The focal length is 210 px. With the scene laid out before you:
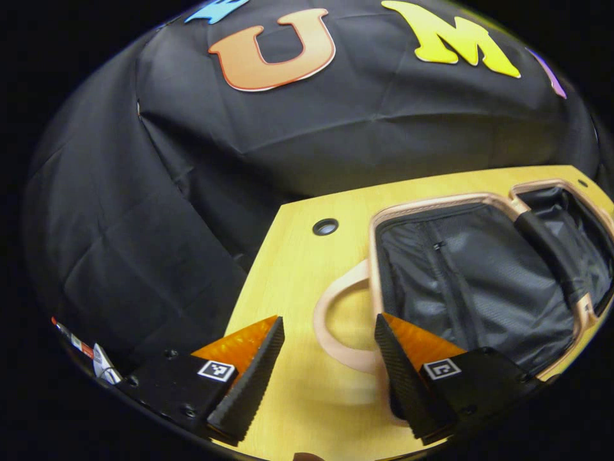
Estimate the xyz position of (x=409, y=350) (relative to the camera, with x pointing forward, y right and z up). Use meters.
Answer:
(0.078, 0.050, -0.071)

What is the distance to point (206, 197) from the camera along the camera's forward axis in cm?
49.9

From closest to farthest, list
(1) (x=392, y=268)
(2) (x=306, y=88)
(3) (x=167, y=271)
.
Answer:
(1) (x=392, y=268) → (2) (x=306, y=88) → (3) (x=167, y=271)

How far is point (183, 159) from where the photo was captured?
17.13 inches

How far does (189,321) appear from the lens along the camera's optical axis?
1.599 ft

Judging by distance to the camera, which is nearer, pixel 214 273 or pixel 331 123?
pixel 331 123

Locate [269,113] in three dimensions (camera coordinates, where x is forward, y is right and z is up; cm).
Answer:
(36.7, -9.0, 28.7)

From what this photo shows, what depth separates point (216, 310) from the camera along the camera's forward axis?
21.84 inches

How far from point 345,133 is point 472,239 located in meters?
0.338

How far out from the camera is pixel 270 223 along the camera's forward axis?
0.583 meters

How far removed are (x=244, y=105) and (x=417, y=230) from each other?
45.1 centimetres

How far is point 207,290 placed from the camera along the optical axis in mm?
538

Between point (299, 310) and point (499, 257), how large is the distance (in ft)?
0.935

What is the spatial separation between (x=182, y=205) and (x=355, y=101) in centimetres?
50.4

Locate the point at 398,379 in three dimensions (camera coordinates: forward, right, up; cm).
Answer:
(6.7, 4.2, -8.5)

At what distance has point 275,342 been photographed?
0.112 m

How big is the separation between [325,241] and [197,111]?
1.548ft

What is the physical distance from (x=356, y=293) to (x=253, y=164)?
398mm

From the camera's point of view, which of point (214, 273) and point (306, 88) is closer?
point (306, 88)

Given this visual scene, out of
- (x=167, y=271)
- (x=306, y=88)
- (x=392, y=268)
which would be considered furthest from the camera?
(x=167, y=271)

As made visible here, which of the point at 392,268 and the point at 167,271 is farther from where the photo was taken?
the point at 167,271

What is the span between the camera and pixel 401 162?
1.327ft

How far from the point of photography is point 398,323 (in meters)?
0.111
